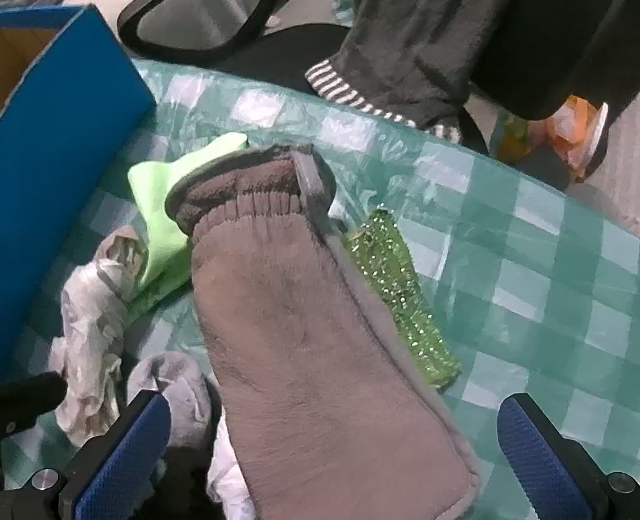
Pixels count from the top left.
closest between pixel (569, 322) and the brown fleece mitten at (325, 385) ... brown fleece mitten at (325, 385)
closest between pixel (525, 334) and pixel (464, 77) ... pixel (525, 334)
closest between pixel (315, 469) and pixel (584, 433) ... pixel (315, 469)
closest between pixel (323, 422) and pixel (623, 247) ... pixel (323, 422)
